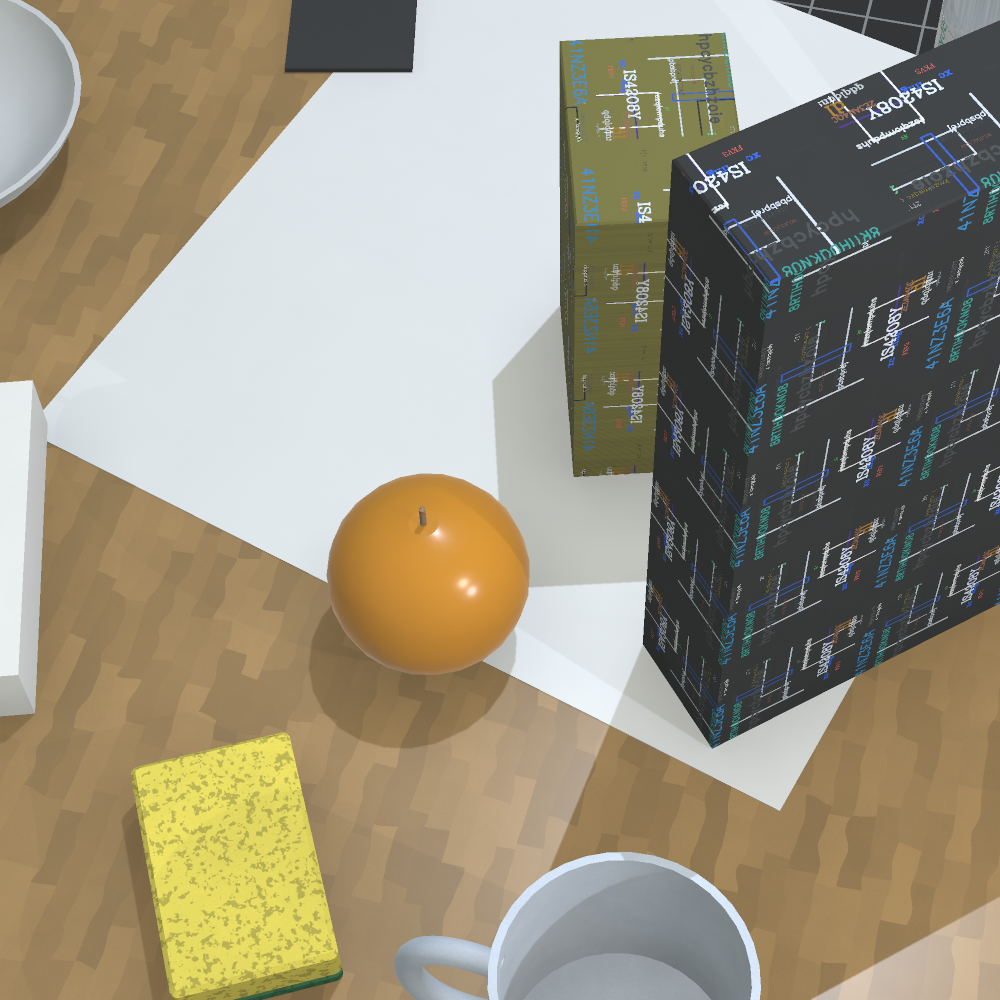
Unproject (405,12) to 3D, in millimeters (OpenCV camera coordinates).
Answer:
(-47, -245, 1083)

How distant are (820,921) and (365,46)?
49.8 cm

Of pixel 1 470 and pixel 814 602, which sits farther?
pixel 1 470

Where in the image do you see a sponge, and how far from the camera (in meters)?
(235, 873), 0.805 meters

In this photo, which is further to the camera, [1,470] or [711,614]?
[1,470]

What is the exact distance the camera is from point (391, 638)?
2.724 ft

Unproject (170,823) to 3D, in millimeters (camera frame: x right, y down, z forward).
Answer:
(-125, 122, 817)

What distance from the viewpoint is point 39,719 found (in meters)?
0.870

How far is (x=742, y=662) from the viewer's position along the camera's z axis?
805mm

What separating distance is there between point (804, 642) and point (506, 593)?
0.116 m

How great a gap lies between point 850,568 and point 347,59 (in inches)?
16.58

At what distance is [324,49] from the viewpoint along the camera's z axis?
1.070m

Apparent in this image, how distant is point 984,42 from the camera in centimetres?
66.3

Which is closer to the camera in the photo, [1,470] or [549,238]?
[1,470]

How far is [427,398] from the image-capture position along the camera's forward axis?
0.954 meters

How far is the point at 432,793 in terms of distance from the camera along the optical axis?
84.8 centimetres

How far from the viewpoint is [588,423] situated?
895 millimetres

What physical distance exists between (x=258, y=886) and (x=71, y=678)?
136mm
